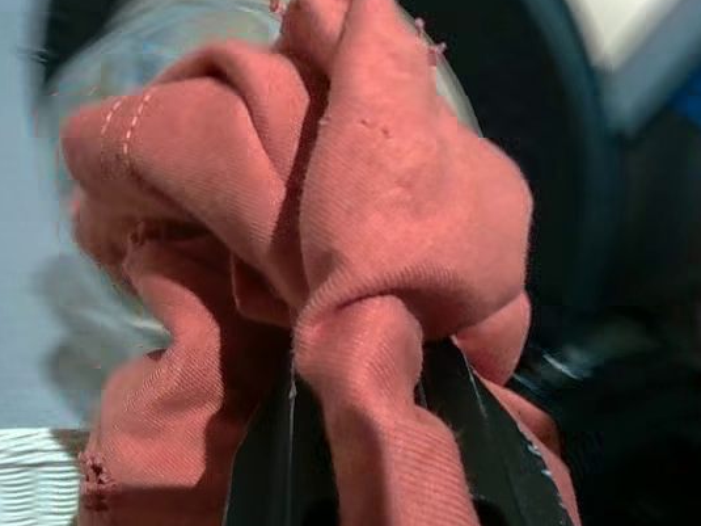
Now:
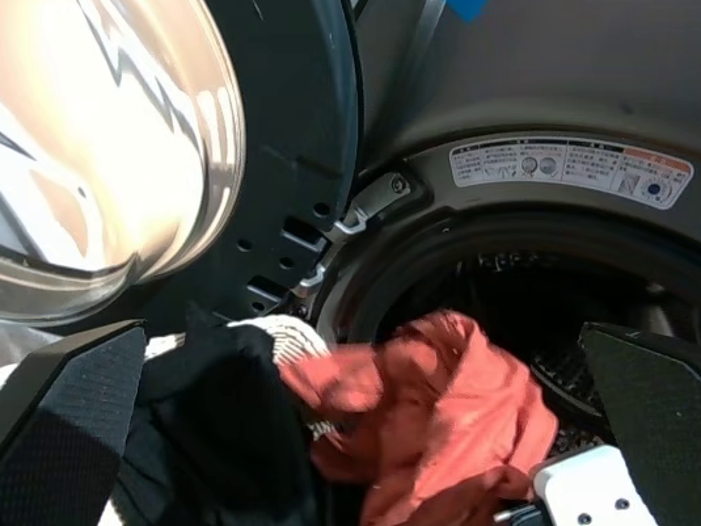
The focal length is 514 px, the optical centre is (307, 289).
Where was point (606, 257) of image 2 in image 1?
out of view
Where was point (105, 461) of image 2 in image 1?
on the gripper
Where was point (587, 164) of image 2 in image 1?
out of view
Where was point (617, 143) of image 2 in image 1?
out of view
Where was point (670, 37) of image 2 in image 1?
out of view
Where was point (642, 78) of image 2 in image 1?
out of view
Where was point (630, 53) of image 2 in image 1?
out of view
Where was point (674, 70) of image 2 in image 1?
out of view
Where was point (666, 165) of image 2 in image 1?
out of view
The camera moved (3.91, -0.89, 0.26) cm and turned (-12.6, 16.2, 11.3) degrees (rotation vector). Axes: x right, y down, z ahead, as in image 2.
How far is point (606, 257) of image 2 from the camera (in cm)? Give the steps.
Same point in image 1: out of view, so can't triangulate
Depth by eye ≈ 26.2 cm
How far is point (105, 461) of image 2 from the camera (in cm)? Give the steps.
Same point in image 1: it moves with the camera, so can't triangulate
Depth by eye ≈ 9.0 cm
